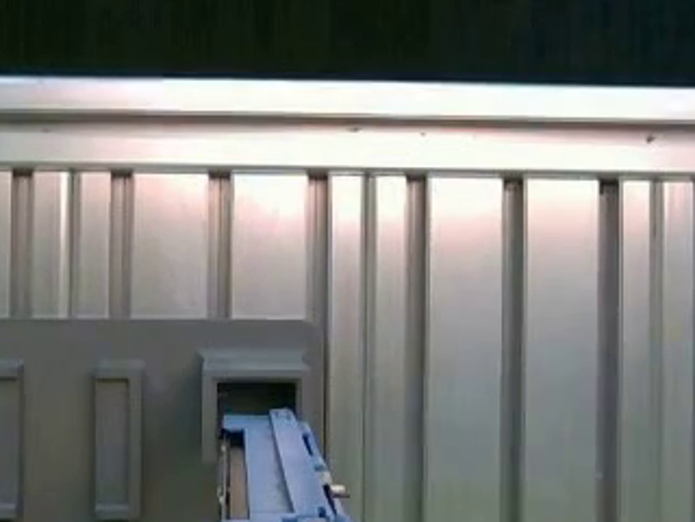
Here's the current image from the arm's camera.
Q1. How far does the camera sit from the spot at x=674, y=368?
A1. In this image, the depth of the spot at x=674, y=368 is roughly 14.6 inches.

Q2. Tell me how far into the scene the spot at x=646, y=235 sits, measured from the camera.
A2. The range from the camera to the spot at x=646, y=235 is 14.5 inches.

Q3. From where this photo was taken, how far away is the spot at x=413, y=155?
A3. The depth of the spot at x=413, y=155 is 14.0 inches.

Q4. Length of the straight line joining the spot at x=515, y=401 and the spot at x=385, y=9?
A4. distance from the spot at x=515, y=401 to the spot at x=385, y=9 is roughly 35.9 inches

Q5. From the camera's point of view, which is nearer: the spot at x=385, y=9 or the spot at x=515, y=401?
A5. From the camera's viewpoint, the closer of the spot at x=385, y=9 and the spot at x=515, y=401 is the spot at x=515, y=401.

